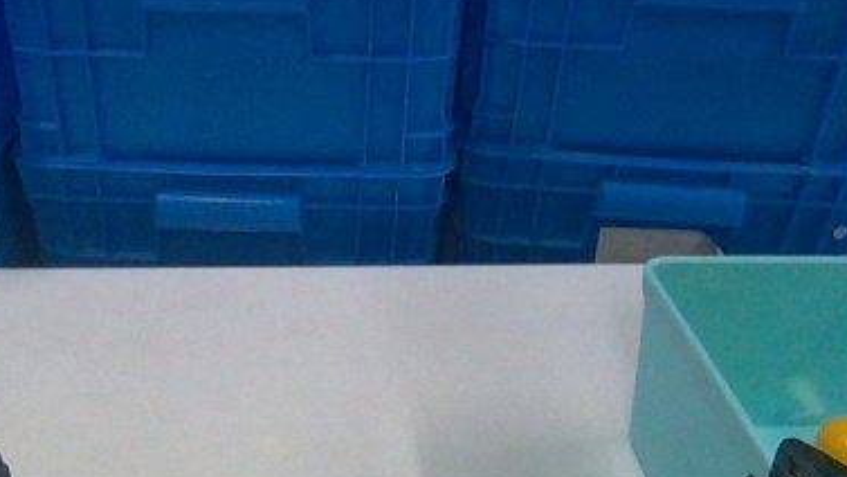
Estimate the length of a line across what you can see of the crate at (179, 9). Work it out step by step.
True size ≈ 29.2 cm
Endpoints: (7, 9), (459, 9)
Size in pixels = 459 - 7 = 452 px
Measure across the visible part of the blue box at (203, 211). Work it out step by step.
True size ≈ 29.5 cm
Endpoints: (35, 207), (440, 218)
Size in pixels = sqrt((440 - 35)^2 + (218 - 207)^2) = 405 px
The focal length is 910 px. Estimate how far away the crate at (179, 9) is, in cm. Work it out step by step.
Distance = focal length * true size / size in pixels = 910 * 29.2 / 452 = 58.8 cm
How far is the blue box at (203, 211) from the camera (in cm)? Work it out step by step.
Distance = focal length * true size / size in pixels = 910 * 29.5 / 405 = 66.3 cm
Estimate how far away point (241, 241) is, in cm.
66.4
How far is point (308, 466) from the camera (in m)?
0.453
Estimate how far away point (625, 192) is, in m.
0.662
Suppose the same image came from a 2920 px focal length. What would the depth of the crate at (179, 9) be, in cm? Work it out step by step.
Distance = focal length * true size / size in pixels = 2920 * 29.2 / 452 = 188.6 cm
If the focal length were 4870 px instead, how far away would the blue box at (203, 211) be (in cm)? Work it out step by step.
Distance = focal length * true size / size in pixels = 4870 * 29.5 / 405 = 354.7 cm
